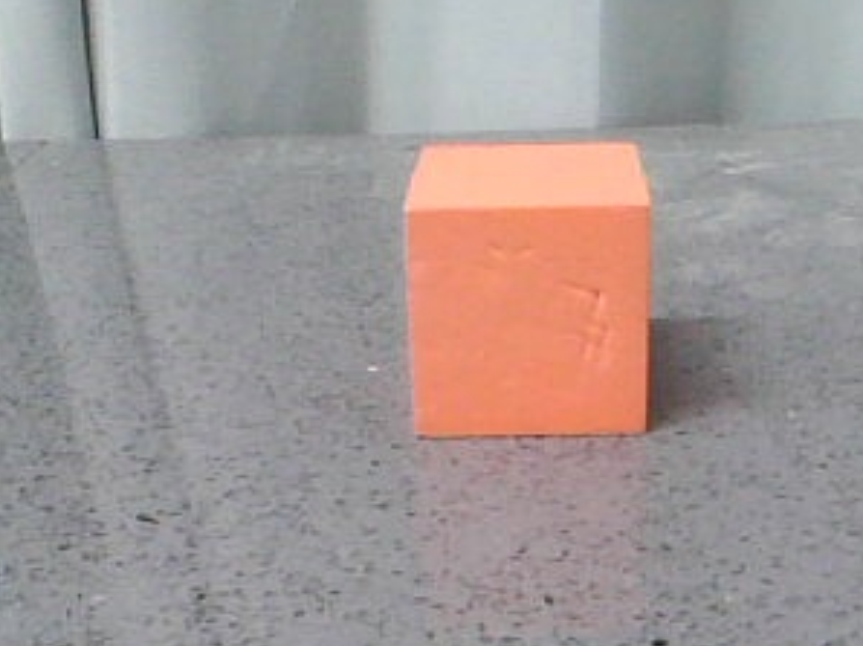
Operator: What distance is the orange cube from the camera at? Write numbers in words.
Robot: three hundred forty-three millimetres
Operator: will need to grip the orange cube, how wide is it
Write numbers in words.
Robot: fifty-nine millimetres
